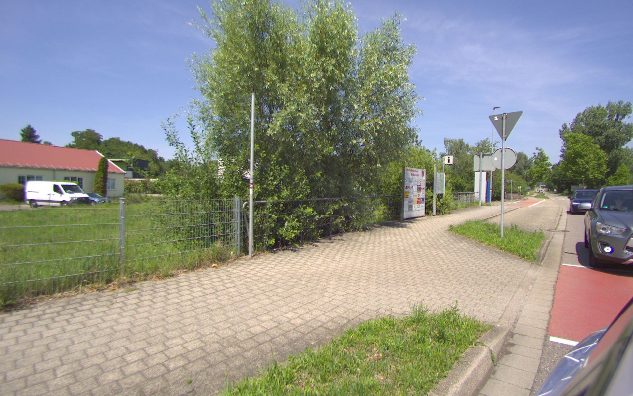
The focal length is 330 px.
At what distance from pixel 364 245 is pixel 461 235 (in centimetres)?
360

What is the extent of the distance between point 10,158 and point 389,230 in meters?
43.6

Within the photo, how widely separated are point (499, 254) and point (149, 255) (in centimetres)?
876

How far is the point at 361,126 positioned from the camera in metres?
11.0

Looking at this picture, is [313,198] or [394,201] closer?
[313,198]

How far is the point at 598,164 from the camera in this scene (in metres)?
75.3

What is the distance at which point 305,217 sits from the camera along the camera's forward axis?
26.8ft

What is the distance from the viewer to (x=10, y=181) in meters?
34.4

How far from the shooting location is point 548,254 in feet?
24.9

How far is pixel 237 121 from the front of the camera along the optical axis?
7.03m

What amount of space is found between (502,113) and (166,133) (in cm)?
886

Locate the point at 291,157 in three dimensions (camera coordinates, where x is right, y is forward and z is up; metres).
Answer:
(-0.58, 8.97, 0.97)

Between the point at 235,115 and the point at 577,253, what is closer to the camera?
the point at 235,115

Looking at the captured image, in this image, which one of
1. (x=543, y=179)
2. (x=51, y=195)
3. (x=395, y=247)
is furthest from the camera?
(x=543, y=179)

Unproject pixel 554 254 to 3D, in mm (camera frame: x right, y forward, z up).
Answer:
(5699, 7708, -1355)

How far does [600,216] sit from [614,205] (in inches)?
71.2

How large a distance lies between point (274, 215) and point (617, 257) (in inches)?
250

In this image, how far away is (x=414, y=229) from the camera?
1040 cm

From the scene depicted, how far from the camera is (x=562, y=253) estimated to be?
25.2ft

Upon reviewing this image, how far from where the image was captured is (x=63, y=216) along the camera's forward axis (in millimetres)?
21343

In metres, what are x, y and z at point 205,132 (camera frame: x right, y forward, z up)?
(-2.80, 8.55, 1.56)

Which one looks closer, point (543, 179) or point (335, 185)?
point (335, 185)

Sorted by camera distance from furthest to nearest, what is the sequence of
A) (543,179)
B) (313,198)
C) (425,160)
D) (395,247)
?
(543,179) → (425,160) → (313,198) → (395,247)
